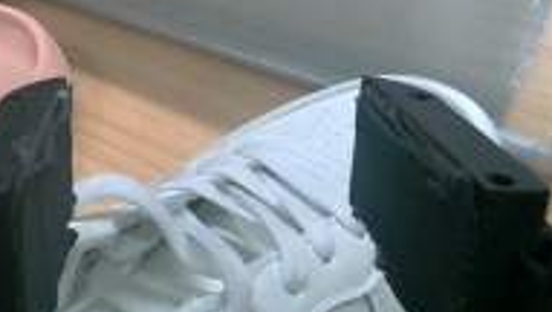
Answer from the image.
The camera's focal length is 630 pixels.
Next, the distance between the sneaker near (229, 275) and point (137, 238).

Roughly 51 mm.

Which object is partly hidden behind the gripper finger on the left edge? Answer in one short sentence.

A pink, rounded object is partly behind the left finger.

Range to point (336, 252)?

Roughly 168 mm.

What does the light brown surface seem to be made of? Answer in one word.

Wood

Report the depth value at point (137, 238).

Roughly 177 mm.

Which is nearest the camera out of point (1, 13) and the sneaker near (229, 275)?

The sneaker near (229, 275).

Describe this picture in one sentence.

A white lace-up sneaker sits between two black gripper fingers above a wood-look surface, with part of a pink object at the left and a grey panel behind.

